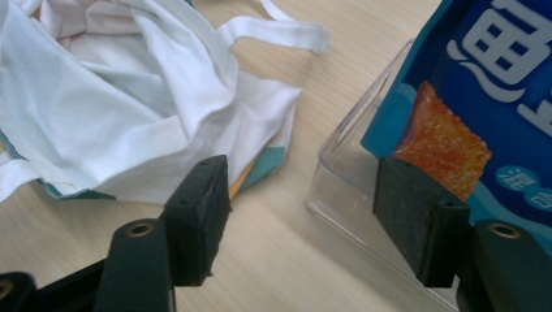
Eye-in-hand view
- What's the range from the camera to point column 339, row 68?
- ~325 millimeters
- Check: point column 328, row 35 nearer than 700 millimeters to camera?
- yes
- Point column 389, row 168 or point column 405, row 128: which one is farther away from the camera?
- point column 405, row 128
